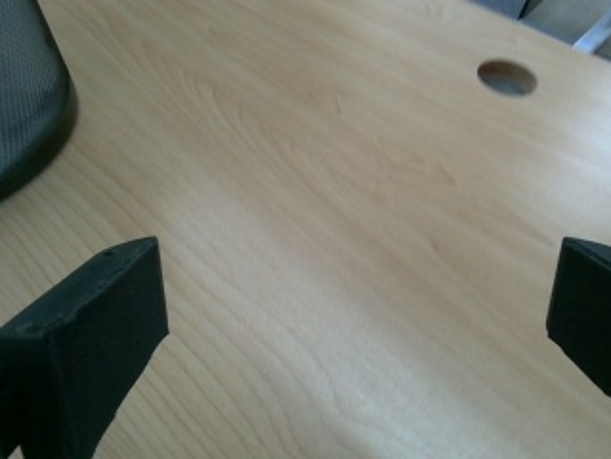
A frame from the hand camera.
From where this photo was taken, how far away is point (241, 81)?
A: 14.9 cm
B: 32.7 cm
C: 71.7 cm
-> B
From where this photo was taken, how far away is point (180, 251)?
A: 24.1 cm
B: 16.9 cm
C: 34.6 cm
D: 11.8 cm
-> A
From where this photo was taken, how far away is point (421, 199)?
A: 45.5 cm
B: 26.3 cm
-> B
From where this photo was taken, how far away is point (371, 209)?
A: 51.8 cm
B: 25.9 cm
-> B
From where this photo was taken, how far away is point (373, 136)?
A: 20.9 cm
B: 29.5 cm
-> B
